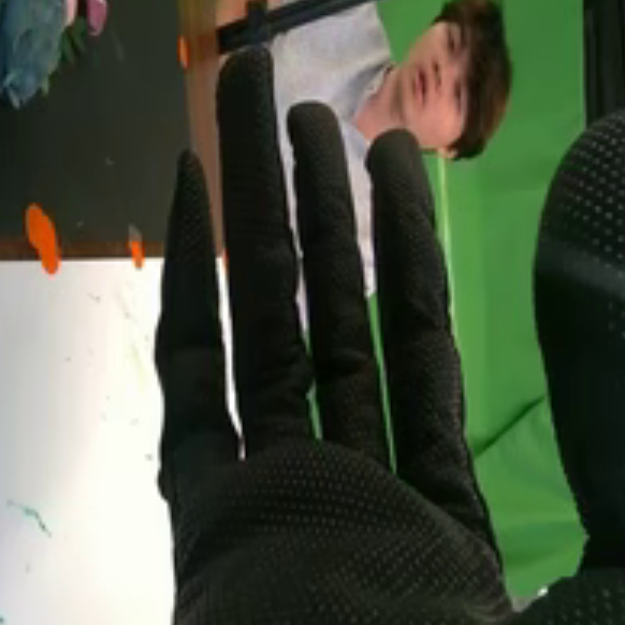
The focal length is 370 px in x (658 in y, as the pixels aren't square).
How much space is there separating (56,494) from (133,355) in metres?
0.085

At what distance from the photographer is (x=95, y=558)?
215 millimetres

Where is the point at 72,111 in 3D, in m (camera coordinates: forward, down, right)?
(0.222, -0.070, -0.148)

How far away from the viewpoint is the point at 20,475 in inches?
6.74

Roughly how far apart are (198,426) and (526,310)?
146.0cm

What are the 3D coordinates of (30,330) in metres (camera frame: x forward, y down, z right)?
(0.181, 0.005, -0.143)

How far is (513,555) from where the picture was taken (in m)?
1.477

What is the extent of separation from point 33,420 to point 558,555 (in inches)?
68.05

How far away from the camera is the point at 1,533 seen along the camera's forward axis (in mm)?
160

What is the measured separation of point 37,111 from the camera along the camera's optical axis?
0.195 metres

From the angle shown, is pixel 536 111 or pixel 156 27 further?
pixel 536 111

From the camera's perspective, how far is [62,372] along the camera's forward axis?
0.201 meters

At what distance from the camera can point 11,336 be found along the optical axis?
0.560ft

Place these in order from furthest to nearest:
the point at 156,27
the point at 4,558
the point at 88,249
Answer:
1. the point at 156,27
2. the point at 88,249
3. the point at 4,558

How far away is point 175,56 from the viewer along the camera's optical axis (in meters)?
0.380

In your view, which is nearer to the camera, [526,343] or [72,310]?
[72,310]

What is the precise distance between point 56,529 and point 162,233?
0.169m

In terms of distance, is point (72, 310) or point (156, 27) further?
point (156, 27)

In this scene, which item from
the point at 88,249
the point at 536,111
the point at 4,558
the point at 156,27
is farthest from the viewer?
the point at 536,111

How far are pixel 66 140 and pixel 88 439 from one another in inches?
4.01

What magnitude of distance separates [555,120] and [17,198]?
60.27 inches

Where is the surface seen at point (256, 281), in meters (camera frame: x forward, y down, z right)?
(0.107, -0.005, -0.017)

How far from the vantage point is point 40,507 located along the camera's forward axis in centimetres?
18.0
